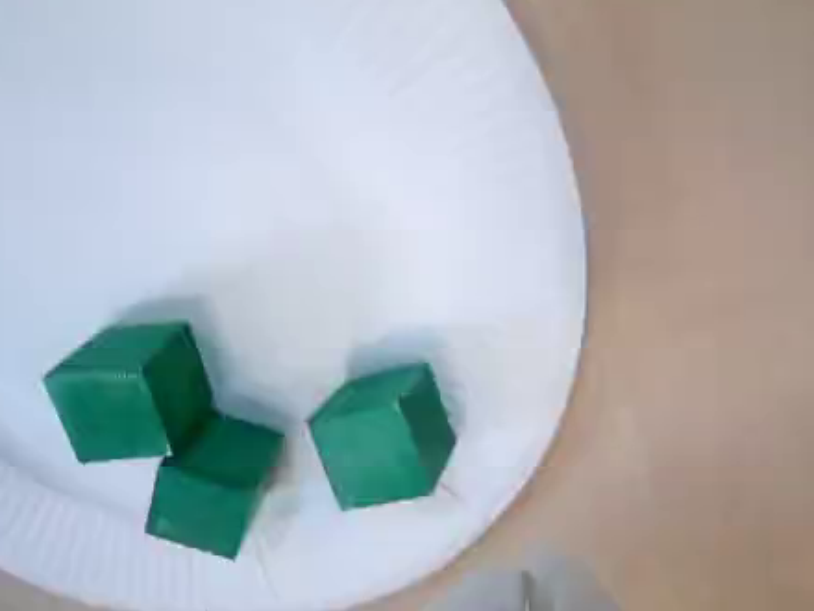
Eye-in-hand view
Input: Tell me how far into the scene the green block @ (383, 436) sits, measured from the camera. Use centimetres.
Output: Around 13.5cm.
Input: Find the depth of the white plate. Use centimetres.
Output: The depth is 13.5cm.
Input: How wide is the green block @ (383, 436), for grasping purposes? Use centimetres.
Output: I'd put it at 3.0cm.
